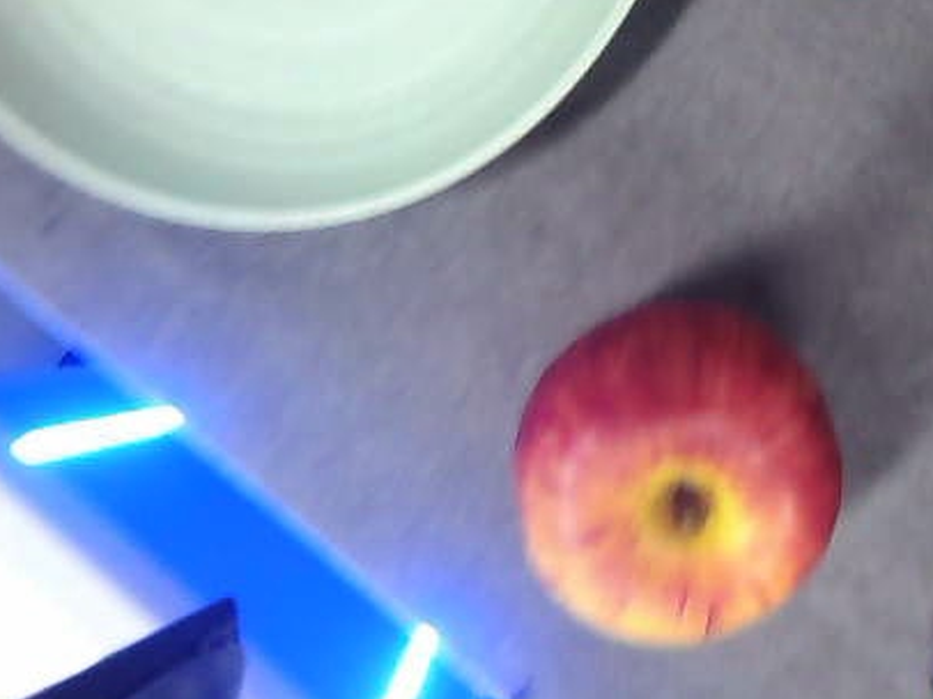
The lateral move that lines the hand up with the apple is 18 mm to the right.
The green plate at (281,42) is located 186 mm from the end effector's fingertips.
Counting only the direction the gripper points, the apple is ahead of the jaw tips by 75 mm.
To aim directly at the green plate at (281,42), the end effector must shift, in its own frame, up.
